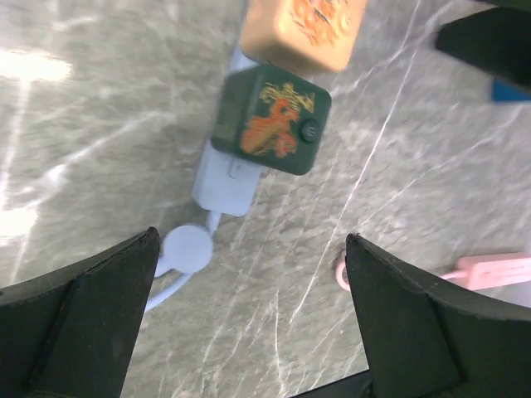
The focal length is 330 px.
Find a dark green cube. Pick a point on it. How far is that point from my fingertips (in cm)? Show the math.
Where the fingertips would meet: at (251, 239), depth ≈ 14.9 cm
Dark green cube: at (274, 112), depth ≈ 18.9 cm
Forward = object depth − fingertip depth = 18.9 − 14.9 = 4.0 cm
Right of the fingertips ≈ 1.2 cm
Down from the fingertips ≈ -6.9 cm
Distance = √(forward² + right² + down²) = √(4.0² + 1.2² + (-6.9)²) = 8.1 cm
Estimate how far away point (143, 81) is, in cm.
23.1
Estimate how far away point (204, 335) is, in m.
0.31
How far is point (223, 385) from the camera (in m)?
0.33
